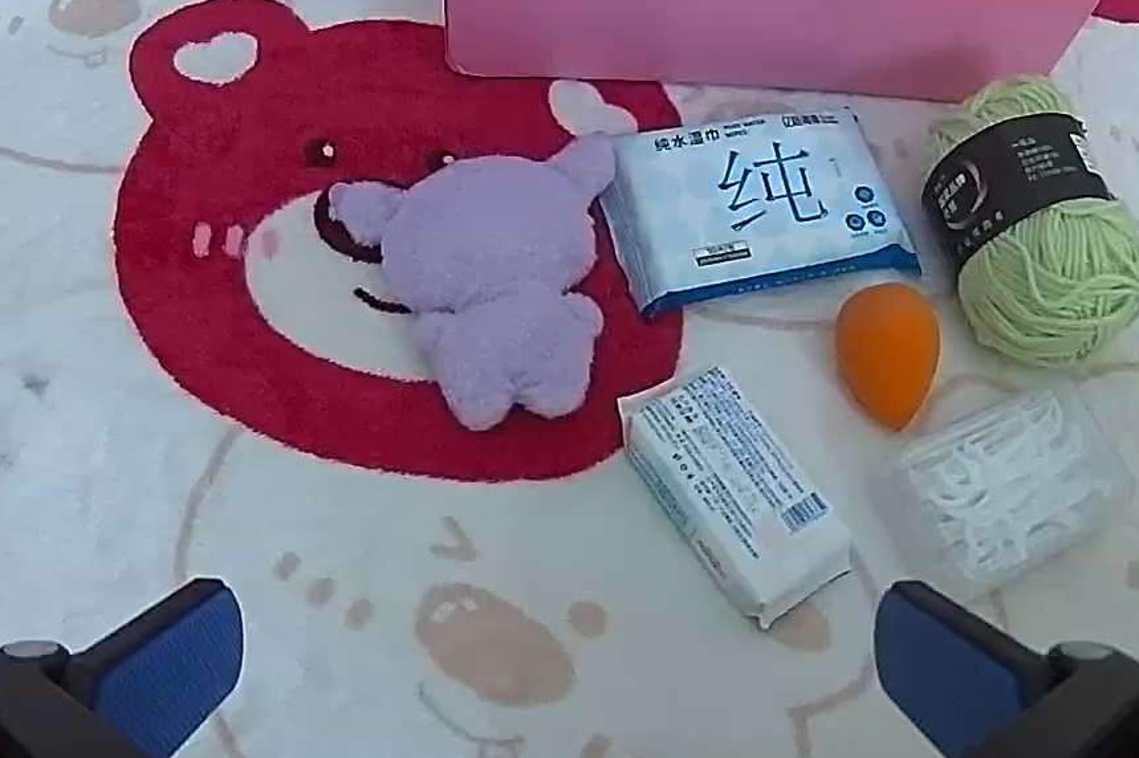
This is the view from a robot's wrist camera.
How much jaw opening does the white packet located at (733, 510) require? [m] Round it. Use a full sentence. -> Side to side, the width of the white packet located at (733, 510) is about 0.05m.
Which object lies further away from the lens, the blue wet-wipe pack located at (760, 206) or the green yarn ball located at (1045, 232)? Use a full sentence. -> Comparing the blue wet-wipe pack located at (760, 206) with the green yarn ball located at (1045, 232), the object at greater depth is the blue wet-wipe pack.
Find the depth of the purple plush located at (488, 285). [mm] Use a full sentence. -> From the viewpoint of this photo, the purple plush located at (488, 285) is 340mm away.
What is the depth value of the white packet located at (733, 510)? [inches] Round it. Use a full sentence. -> The depth of the white packet located at (733, 510) is 13in.
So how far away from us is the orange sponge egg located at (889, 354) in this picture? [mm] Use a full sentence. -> The z-distance from the camera to the orange sponge egg located at (889, 354) is 346mm.
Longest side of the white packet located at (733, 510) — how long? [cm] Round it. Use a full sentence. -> At full length, the white packet located at (733, 510) measures close to 9cm.
